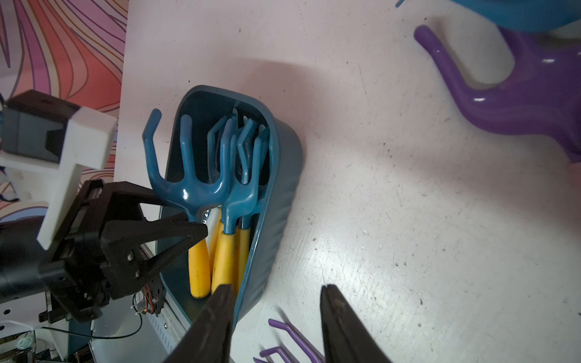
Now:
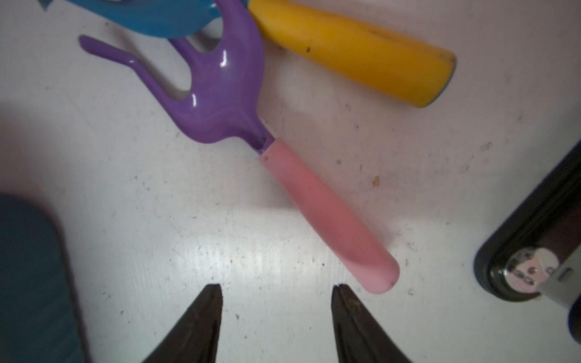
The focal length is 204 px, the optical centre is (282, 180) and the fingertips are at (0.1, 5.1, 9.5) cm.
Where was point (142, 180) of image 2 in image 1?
[389, 148]
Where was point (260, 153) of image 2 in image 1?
[573, 160]
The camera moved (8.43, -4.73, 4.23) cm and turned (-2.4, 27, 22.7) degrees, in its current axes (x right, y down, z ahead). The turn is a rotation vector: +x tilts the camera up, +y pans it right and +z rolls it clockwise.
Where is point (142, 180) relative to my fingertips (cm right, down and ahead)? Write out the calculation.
Same point in image 1: (389, 148)
Lens distortion: small
Corrected for the turn = (389, 148) rotated by (2.4, -27, -22.7) degrees = (267, 126)
Shift in x = 267 - 142 = 125 px
Pixels from centre = 267 - 282 = -15 px
Depth = (focal length * move right - pixels from centre * move ahead) / shift = (204 * 8.43 - (-15) * 4.23) / 125 = (1719.72 - (-63.45)) / 125 = 1783.17 / 125 = 14.3 cm
Right of the camera = (x - centre x) * depth / focal length = (142 - 282) * 14.3 / 204 = -9.8 cm
Down from the camera = (y - centre y) * depth / focal length = (180 - 180) * 14.3 / 204 = 0.0 cm
Offset = (right, down, depth) - fingertips = (-9.8, 0.0, 14.3) - (0.1, 5.1, 9.5) = (-9.9, -5.1, 4.8) cm
Between the fingers? no
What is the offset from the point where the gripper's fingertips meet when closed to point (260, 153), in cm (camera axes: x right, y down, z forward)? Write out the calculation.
Same point in image 1: (573, 160)
Lens distortion: small
Corrected for the turn = (573, 160) rotated by (2.4, -27, -22.7) degrees = (375, 101)
Shift in x = 375 - 260 = 115 px
Pixels from centre = 375 - 282 = 93 px
Depth = (focal length * move right - pixels from centre * move ahead) / shift = (204 * 8.43 - 93 * 4.23) / 115 = (1719.72 - 393.39) / 115 = 1326.33 / 115 = 11.5 cm
Right of the camera = (x - centre x) * depth / focal length = (260 - 282) * 11.5 / 204 = -1.2 cm
Down from the camera = (y - centre y) * depth / focal length = (153 - 180) * 11.5 / 204 = -1.5 cm
Offset = (right, down, depth) - fingertips = (-1.2, -1.5, 11.5) - (0.1, 5.1, 9.5) = (-1.3, -6.6, 2.0) cm
Between the fingers? no
